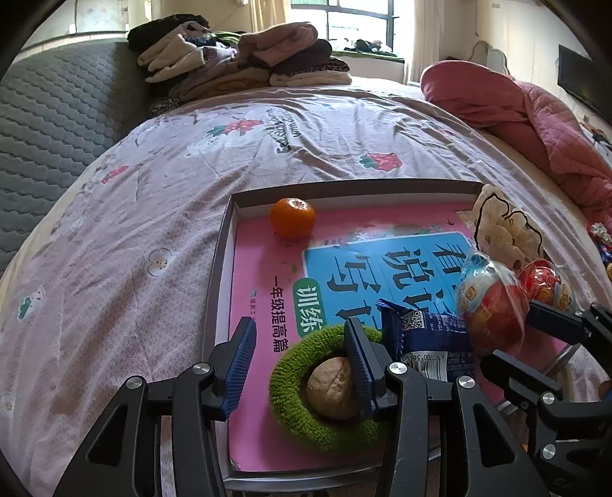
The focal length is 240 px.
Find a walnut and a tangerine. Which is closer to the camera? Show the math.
Walnut: pixel (330, 386), depth: about 10.0 cm
Tangerine: pixel (292, 218), depth: about 19.2 cm
Comparison: 10.0 < 19.2
Closer: walnut
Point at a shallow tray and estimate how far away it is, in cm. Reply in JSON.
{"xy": [220, 267], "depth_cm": 16.1}
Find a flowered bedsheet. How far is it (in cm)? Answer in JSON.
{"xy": [152, 190], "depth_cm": 27.4}
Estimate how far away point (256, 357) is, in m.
0.14
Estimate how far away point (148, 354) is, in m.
0.13
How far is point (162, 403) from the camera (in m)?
0.06
